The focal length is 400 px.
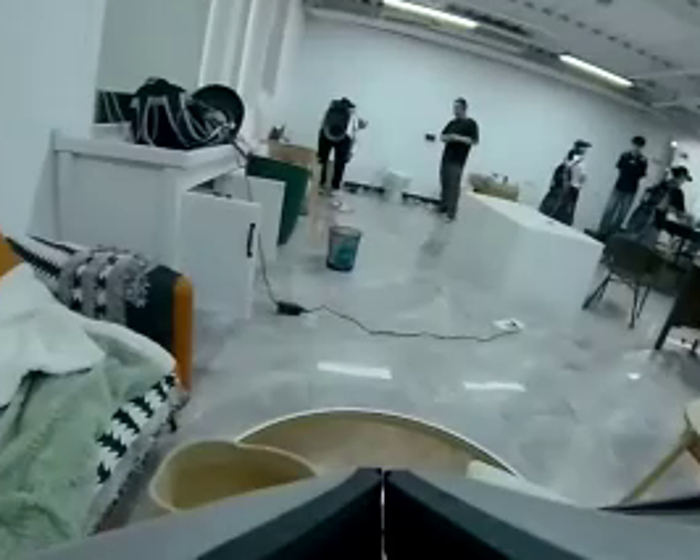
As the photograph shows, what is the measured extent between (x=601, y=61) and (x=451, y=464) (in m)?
5.77

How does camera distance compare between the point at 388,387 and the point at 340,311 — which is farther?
the point at 340,311

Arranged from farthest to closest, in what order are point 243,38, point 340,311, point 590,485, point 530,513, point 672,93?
point 672,93, point 243,38, point 340,311, point 590,485, point 530,513

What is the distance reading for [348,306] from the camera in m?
2.25

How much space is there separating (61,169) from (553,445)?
208.7 centimetres

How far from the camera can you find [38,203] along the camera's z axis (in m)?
1.15

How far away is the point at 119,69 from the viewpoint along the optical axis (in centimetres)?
170.3

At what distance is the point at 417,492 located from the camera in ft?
0.30

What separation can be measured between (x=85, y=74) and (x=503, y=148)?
4906 mm

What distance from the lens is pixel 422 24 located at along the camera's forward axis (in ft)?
15.05

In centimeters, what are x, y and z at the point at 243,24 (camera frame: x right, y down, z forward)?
(-96.3, -223.6, 312.1)

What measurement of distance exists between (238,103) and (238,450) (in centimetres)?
178.1

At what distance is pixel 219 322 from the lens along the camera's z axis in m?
1.82

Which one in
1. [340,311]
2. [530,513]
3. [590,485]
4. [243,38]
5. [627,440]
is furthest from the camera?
[243,38]

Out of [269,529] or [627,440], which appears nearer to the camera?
[269,529]

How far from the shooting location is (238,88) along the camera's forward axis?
11.265 feet

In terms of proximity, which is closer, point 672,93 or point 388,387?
point 388,387

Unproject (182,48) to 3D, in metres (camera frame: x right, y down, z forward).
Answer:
(-1.105, -1.501, 2.305)

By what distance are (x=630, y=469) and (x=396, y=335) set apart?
4.103ft

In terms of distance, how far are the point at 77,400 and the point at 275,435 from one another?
35.9cm

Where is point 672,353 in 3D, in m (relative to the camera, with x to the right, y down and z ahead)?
(2.414, 0.560, 2.432)

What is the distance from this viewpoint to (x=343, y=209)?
4.52 meters

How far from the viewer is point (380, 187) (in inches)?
210.15
